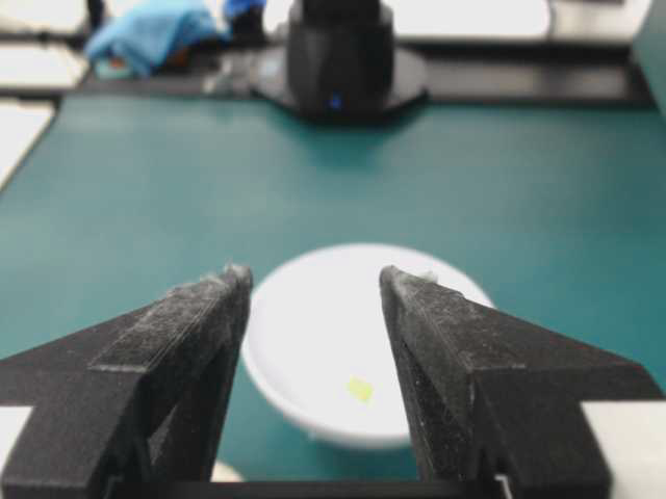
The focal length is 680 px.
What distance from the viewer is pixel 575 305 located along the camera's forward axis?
51.3 cm

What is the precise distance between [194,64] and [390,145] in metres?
0.28

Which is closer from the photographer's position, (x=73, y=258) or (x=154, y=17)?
(x=73, y=258)

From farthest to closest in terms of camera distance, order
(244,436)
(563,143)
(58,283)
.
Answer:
(563,143)
(58,283)
(244,436)

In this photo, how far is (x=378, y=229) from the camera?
58.3 cm

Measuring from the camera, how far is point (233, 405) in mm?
432

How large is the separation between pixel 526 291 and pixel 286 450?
0.23m

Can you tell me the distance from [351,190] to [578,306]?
0.23 meters

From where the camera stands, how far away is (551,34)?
91.4 cm

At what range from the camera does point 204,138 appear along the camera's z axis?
700mm

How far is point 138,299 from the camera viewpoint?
1.670ft

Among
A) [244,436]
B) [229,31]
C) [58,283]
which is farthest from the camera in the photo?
[229,31]

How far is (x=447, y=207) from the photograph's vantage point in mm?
613

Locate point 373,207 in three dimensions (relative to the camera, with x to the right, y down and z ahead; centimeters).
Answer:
(4.0, -4.7, 61.0)

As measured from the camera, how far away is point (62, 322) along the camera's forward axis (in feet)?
1.60

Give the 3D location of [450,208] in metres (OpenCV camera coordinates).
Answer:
(0.110, -0.046, 0.611)

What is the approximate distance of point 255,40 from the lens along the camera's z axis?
34.08 inches

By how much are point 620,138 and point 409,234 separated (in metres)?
0.30

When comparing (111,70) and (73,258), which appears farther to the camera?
(111,70)

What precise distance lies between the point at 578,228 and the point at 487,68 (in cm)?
32.9

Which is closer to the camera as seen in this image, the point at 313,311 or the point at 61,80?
the point at 313,311

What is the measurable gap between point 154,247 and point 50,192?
13.6 cm

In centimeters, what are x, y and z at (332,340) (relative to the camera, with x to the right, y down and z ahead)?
(0.2, 5.5, 45.7)
